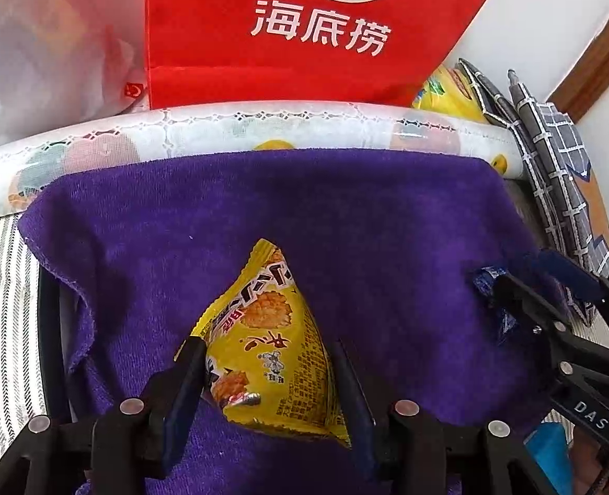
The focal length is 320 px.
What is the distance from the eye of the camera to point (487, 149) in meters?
0.270

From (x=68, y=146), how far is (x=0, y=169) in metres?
0.046

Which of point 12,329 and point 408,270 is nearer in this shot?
point 12,329

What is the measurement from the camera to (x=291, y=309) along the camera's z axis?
4.26 inches

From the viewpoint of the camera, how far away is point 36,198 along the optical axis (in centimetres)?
11.6

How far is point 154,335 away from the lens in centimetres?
13.9

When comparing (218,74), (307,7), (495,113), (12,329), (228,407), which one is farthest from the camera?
(495,113)

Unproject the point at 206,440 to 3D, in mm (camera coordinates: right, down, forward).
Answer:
(-43, 88, 123)

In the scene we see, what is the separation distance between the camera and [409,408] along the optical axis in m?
0.073

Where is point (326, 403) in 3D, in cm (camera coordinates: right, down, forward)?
(0.8, 5.1, 9.6)

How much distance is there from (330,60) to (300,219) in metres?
0.119

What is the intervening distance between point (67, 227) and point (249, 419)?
12.4 centimetres

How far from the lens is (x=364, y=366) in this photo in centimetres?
9.3

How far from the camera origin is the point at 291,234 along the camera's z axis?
0.190m

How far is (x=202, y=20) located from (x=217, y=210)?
120 mm

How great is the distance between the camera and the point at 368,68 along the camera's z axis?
215 millimetres

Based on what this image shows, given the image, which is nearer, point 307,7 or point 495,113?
point 307,7

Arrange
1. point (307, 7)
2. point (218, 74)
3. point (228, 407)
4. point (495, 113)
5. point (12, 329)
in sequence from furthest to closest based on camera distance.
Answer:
point (495, 113)
point (218, 74)
point (307, 7)
point (12, 329)
point (228, 407)

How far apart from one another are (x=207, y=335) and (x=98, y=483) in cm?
7.0

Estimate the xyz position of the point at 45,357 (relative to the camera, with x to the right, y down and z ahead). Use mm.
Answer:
(-103, 43, 93)

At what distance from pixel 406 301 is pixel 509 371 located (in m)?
0.108

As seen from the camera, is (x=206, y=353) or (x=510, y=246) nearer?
(x=206, y=353)

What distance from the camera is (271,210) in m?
0.190
